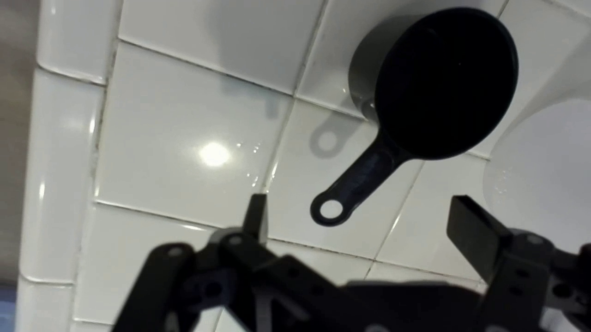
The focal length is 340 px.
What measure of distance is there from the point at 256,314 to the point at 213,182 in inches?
5.94

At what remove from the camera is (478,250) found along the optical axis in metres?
0.135

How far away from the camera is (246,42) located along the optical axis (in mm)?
206

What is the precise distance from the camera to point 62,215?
23.1 centimetres

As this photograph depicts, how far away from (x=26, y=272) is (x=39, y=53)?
0.516 feet

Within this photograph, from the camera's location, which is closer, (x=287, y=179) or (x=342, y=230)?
(x=287, y=179)

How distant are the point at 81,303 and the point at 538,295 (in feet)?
0.972

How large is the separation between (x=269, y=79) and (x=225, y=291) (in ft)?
0.463

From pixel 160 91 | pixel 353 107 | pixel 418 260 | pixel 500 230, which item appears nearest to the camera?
pixel 500 230

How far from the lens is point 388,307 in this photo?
86 millimetres

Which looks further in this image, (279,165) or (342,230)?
(342,230)

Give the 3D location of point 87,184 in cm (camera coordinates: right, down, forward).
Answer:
(-13.9, 1.2, 22.5)

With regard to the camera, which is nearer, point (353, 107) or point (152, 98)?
point (152, 98)

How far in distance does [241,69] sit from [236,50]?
12 mm

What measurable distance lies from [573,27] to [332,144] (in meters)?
0.182

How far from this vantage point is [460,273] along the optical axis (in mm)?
306

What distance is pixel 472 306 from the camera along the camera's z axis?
0.087 m

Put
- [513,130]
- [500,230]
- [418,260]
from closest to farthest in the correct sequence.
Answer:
[500,230] → [513,130] → [418,260]

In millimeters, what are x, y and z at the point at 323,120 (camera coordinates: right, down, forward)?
(18, -32, 232)

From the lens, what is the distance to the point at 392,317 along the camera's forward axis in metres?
0.081

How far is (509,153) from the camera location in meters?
0.258

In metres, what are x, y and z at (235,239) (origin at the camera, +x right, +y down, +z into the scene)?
(-0.021, 0.025, 0.115)

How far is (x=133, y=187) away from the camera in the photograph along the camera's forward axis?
0.231m
